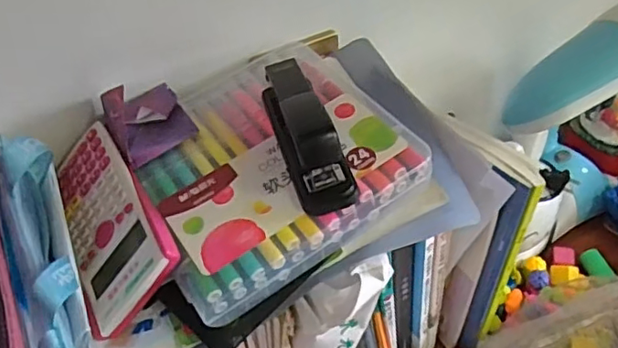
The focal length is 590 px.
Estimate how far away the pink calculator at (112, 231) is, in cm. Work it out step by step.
Edges: (95, 121), (139, 311)
Physical span ≈ 13.8 cm
Span in the image = √((139 − 95)² + (311 − 121)²) = 195 px
Distance from the camera = focal length × physical span ÷ span in the image = 590 × 13.8 ÷ 195 = 41.8 cm
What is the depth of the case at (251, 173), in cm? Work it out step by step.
Edges: (172, 279), (401, 123)
Physical span ≈ 20.7 cm
Span in the image = √((401 − 172)² + (279 − 123)²) = 277 px
Distance from the camera = focal length × physical span ÷ span in the image = 590 × 20.7 ÷ 277 = 44.1 cm
